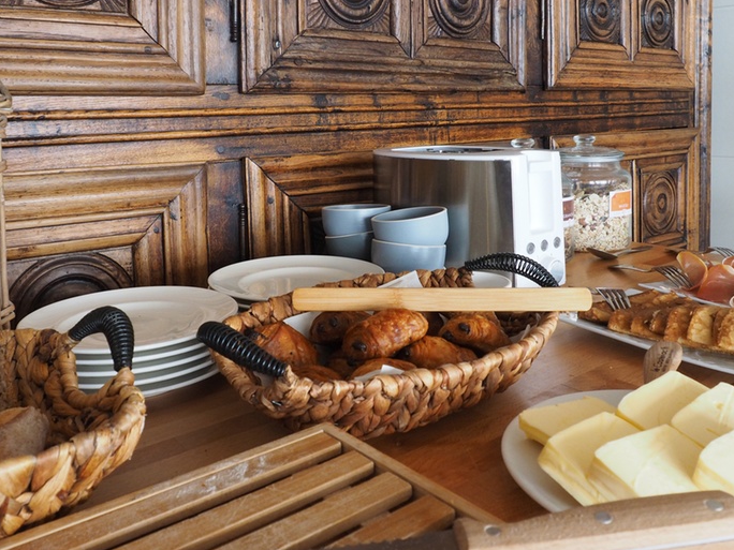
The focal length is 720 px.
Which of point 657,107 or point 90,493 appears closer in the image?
point 90,493

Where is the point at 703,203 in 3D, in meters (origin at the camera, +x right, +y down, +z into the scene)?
(1.16, -0.25, 2.56)

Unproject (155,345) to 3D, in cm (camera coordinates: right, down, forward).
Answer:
(-24, 8, 79)

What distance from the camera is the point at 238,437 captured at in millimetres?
736

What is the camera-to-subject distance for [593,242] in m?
1.63

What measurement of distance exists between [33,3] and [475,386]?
0.85 m

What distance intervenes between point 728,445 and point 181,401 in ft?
1.87

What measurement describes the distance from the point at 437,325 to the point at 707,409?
34 centimetres

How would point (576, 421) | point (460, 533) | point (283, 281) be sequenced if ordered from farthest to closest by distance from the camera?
point (283, 281)
point (576, 421)
point (460, 533)

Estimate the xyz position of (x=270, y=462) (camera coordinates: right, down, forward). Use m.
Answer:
(-0.07, 0.14, 0.54)

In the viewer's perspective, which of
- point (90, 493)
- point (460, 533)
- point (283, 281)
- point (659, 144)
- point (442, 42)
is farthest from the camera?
point (659, 144)

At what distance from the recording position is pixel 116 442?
474mm

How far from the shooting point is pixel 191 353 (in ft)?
2.77

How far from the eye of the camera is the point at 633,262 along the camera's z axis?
1538 millimetres

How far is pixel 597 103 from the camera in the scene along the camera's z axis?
6.93 feet

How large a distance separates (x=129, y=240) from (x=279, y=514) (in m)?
0.81

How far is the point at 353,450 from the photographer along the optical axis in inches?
22.1

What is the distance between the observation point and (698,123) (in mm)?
2539

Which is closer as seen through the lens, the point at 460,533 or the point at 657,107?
the point at 460,533

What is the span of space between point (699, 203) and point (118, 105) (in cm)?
205

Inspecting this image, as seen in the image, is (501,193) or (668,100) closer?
(501,193)

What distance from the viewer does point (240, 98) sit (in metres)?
1.29

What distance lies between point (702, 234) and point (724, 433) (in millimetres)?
2251
